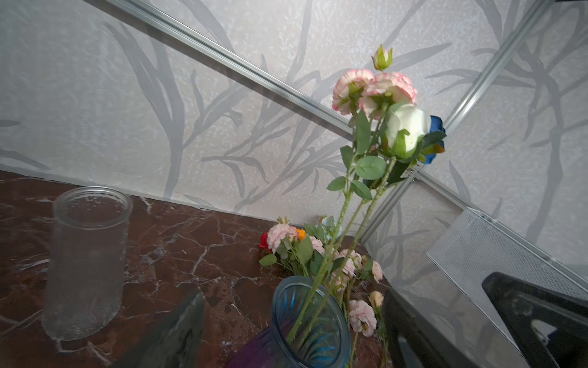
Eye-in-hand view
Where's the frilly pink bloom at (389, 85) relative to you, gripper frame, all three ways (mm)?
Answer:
right by 134 mm, then up by 74 mm, then forward by 244 mm
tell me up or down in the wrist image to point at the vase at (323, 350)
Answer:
down
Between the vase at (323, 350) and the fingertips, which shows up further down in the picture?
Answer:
the vase at (323, 350)
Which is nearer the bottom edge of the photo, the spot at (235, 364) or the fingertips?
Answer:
the spot at (235, 364)
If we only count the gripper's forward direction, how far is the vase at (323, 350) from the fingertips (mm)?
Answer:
70 mm
